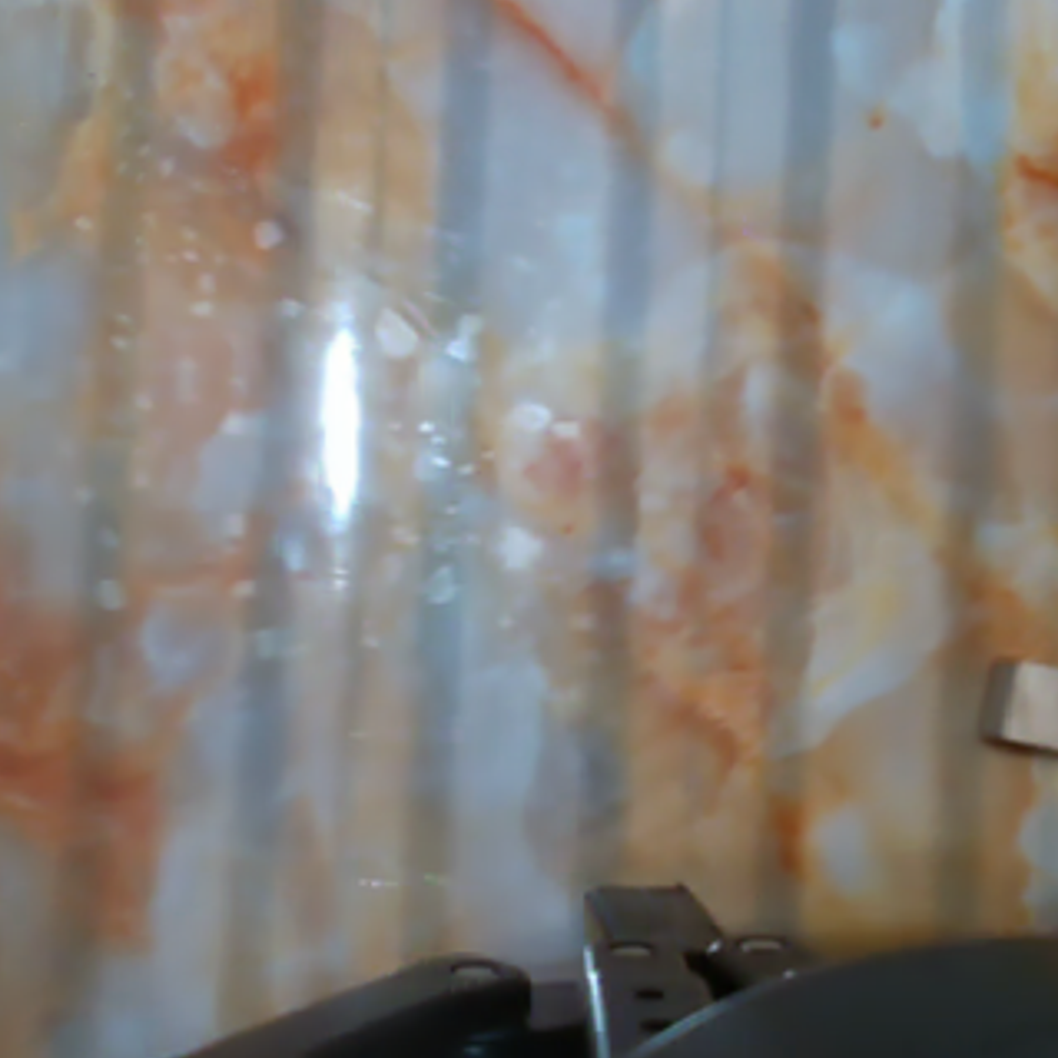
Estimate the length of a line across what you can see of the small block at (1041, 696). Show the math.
Physical size ≈ 2.0 cm
Opposite edges: (1033, 746), (1047, 665)
Size in pixels = sqrt((1047 - 1033)^2 + (746 - 665)^2) = 82 px
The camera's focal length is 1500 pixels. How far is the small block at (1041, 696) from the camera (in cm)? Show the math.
Depth = focal length * physical size / size in pixels = 1500 * 2.0 / 82 = 36.6 cm
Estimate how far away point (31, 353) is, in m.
0.40
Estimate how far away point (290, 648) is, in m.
0.40
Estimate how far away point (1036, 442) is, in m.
0.39
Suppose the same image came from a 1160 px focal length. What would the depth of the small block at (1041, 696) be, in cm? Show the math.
Depth = focal length * physical size / size in pixels = 1160 * 2.0 / 82 = 28.3 cm
